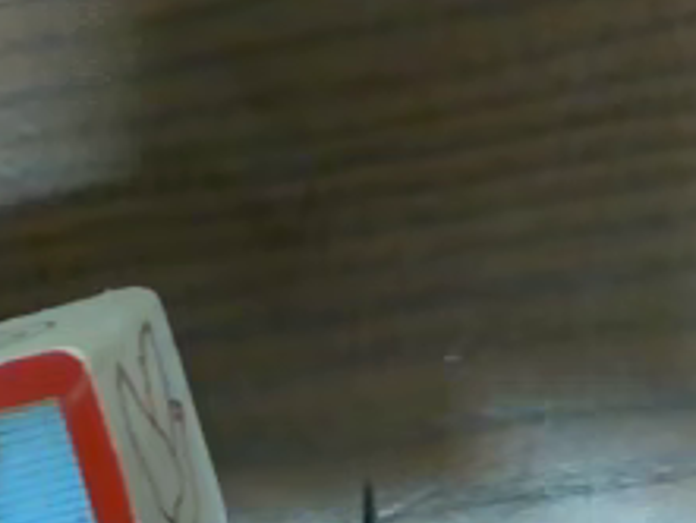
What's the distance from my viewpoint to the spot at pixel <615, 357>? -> Depth: 11.2 centimeters.
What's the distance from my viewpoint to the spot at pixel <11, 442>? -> Depth: 8.3 centimeters.
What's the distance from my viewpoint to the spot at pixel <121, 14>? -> Depth: 10.8 centimeters.
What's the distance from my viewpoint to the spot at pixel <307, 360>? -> Depth: 11.3 centimeters.
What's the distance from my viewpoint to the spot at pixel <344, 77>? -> Depth: 10.9 centimeters.
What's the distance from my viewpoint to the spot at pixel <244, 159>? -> Depth: 11.0 centimeters.
